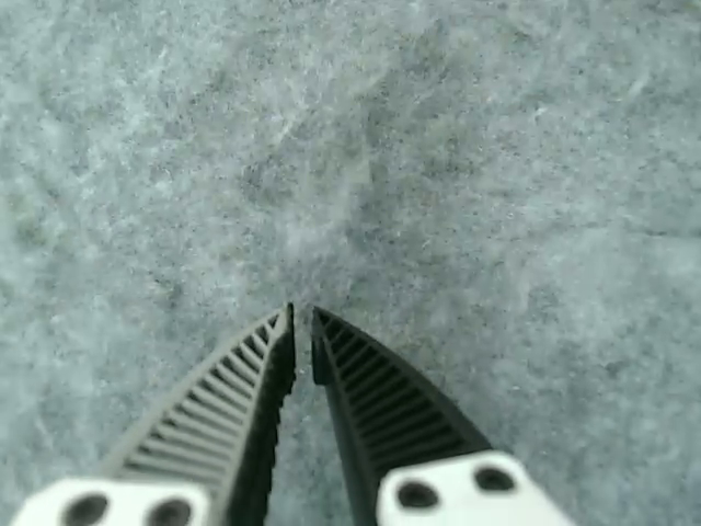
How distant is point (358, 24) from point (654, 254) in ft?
0.376

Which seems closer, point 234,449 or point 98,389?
point 234,449

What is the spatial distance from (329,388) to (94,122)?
4.37 inches

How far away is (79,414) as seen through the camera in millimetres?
135

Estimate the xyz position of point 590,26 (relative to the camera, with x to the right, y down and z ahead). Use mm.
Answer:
(78, -77, 160)

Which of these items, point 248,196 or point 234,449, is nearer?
point 234,449

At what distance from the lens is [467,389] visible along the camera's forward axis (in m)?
0.137

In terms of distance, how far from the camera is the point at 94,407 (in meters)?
0.136

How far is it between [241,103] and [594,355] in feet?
0.420

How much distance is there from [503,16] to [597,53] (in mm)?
32

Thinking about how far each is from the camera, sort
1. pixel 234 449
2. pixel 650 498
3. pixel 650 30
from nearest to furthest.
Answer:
1. pixel 234 449
2. pixel 650 498
3. pixel 650 30

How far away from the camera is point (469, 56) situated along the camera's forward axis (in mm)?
157

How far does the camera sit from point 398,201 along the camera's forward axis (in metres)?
0.148

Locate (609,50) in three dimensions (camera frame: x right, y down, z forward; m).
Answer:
(0.083, -0.069, 0.158)

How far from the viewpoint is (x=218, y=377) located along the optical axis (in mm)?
106

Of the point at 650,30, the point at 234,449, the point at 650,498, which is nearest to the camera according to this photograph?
the point at 234,449

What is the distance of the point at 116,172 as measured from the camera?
0.149 metres

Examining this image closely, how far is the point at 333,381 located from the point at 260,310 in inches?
1.71

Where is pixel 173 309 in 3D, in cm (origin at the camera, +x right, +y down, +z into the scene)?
(-5.0, 1.2, 14.1)

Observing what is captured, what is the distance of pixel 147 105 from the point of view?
15.4 centimetres

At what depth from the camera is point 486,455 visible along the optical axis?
0.079 meters

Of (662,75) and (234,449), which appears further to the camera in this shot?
(662,75)

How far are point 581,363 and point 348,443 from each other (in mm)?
81
